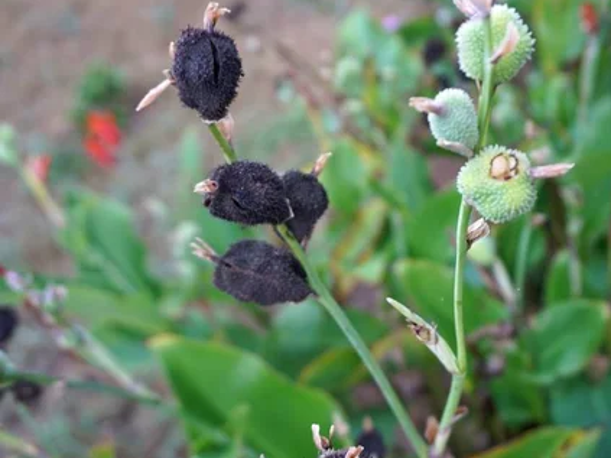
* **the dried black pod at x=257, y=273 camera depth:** 15 in
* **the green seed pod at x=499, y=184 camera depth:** 13 in
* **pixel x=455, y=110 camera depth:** 13 in
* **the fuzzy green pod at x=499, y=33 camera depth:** 13 in
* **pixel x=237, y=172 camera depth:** 14 in
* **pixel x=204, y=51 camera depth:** 13 in
